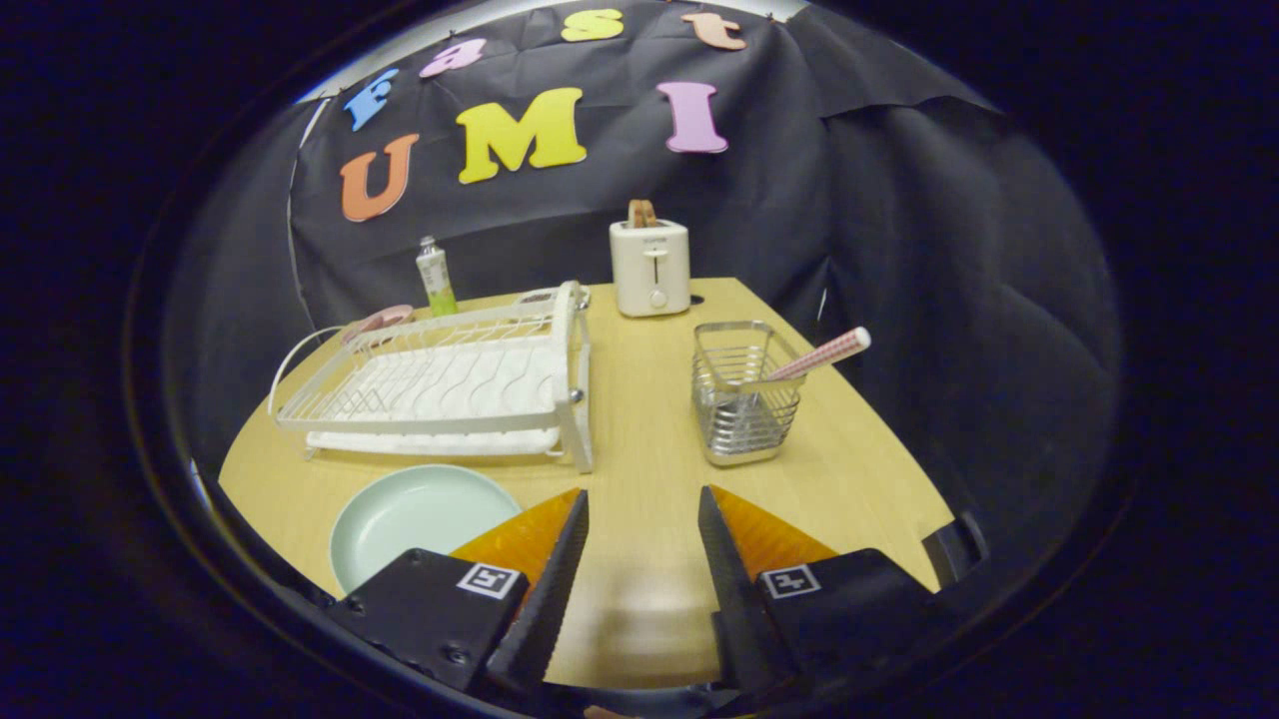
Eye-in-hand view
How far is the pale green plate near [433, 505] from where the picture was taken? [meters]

Somewhere near 0.199 meters.

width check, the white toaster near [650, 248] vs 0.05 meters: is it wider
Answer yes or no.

yes

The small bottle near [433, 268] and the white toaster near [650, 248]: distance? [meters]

They're about 0.427 meters apart.

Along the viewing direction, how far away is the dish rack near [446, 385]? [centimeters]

The camera is 34.6 centimeters from the dish rack near [446, 385].

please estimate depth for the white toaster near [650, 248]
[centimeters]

It's roughly 45.8 centimeters from the lens.

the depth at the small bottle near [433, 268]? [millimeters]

Roughly 495 millimeters.

